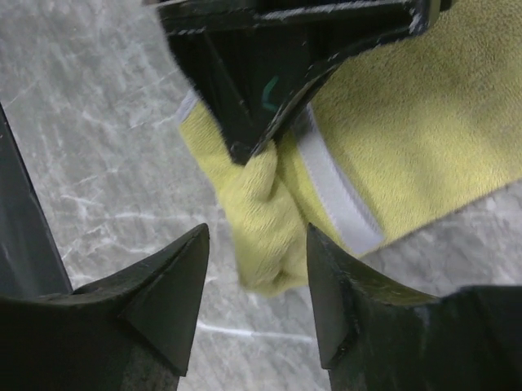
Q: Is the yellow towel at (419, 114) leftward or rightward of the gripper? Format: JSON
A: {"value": "right"}
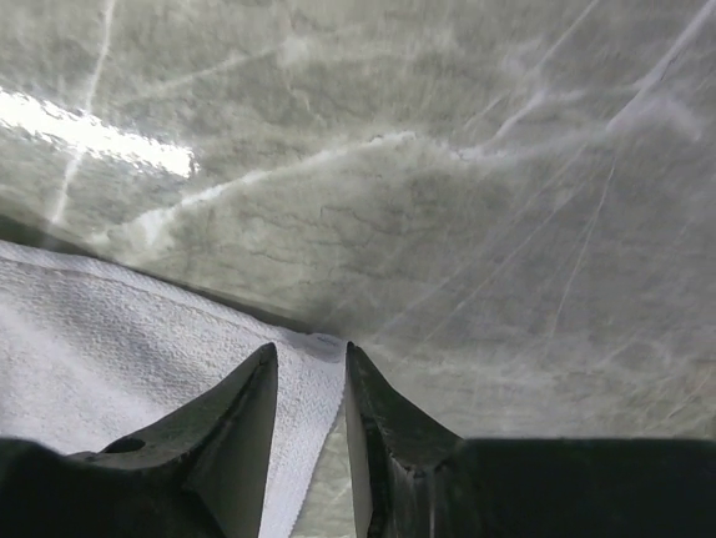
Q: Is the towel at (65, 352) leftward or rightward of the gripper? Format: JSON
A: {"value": "left"}
